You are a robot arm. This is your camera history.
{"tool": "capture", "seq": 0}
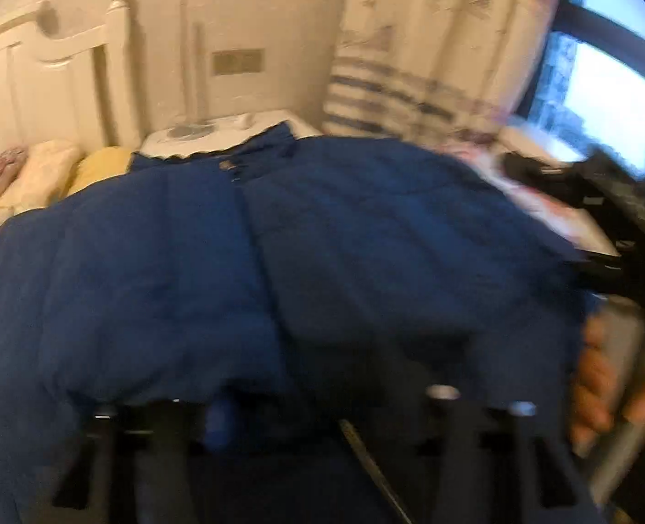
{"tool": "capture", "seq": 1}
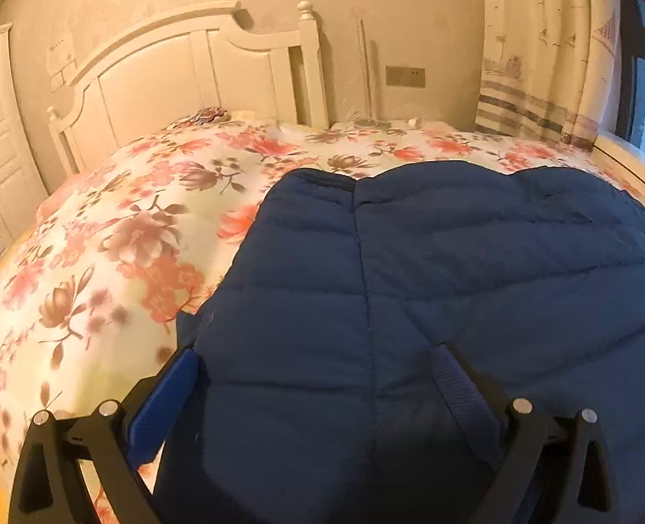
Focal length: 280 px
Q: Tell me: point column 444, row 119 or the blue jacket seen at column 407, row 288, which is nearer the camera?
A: The blue jacket seen at column 407, row 288
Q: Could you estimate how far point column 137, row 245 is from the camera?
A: 19.6 centimetres
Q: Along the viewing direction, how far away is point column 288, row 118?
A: 104.5 centimetres
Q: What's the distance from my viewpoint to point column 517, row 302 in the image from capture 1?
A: 10.8 centimetres
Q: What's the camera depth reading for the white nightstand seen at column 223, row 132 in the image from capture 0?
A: 73.7 centimetres
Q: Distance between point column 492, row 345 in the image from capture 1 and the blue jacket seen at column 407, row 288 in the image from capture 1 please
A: 4.9 centimetres
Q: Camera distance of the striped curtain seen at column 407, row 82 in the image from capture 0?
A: 59.8 centimetres
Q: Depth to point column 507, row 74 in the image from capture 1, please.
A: 65.6 centimetres
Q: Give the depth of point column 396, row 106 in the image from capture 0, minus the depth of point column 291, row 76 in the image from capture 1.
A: -27.1 centimetres
